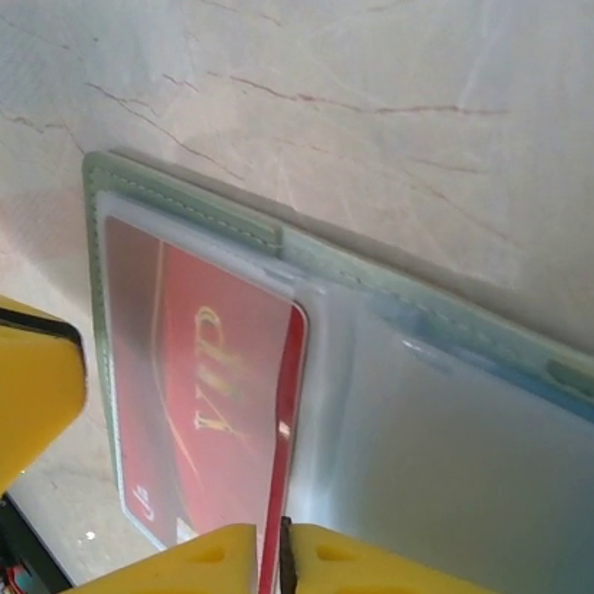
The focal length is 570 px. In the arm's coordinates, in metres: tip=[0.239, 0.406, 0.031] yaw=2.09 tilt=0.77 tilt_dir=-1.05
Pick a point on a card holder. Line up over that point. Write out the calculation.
Card holder: pixel (185, 196)
Going straight down, the gripper lands at: (336, 499)
Offset right in the image ≈ -0.040 m
Offset up in the image ≈ 0.049 m
Image right, in the arm's axes = (cos(yaw), sin(yaw)) = (cos(2.09), sin(2.09)) = (-0.496, 0.868)
Image up, in the arm's axes = (-sin(yaw), cos(yaw)) = (-0.868, -0.496)
Move = offset right × image right + offset up × image up = -0.040 × (-0.496, 0.868) + 0.049 × (-0.868, -0.496) = (-0.023, -0.059) m
New position = tip + move = (0.239, 0.406) + (-0.023, -0.059) = (0.216, 0.347) m
Distance to move = √((-0.023)² + (-0.059)²) = 0.063 m
Lined up to begin with (within 0.02 m)? 0.063 ≥ 0.02, so no
